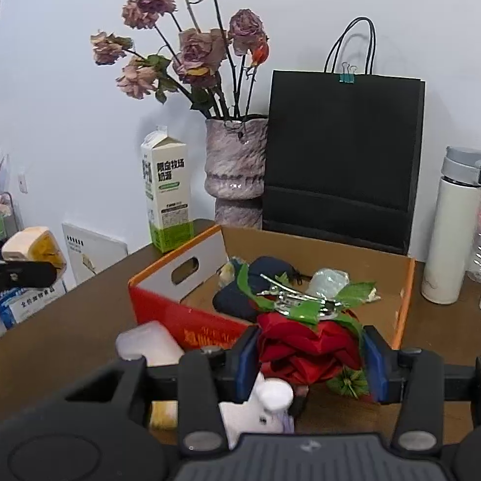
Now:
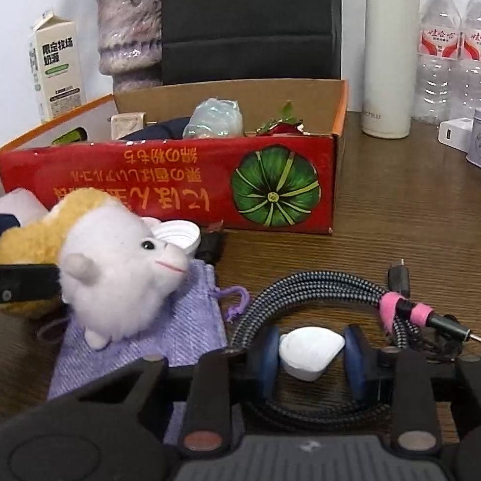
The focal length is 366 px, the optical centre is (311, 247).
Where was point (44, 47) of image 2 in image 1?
[159, 165]
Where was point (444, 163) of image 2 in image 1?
[478, 333]
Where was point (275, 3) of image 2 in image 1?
[364, 174]
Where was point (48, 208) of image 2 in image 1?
[175, 337]
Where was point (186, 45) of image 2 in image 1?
[285, 191]
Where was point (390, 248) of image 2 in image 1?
hidden
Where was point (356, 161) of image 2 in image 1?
[410, 330]
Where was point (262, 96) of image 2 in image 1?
[345, 258]
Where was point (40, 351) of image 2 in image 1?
hidden
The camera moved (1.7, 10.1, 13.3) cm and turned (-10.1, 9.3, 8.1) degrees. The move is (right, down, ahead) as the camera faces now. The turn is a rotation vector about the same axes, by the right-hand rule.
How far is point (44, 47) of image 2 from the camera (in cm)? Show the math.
In image 1: (159, 165)
Lens distortion: too large to triangulate
Depth by eye: about 37.0 cm
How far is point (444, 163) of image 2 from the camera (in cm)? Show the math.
In image 1: (478, 333)
Lens distortion: too large to triangulate
Depth by eye: about 37.1 cm
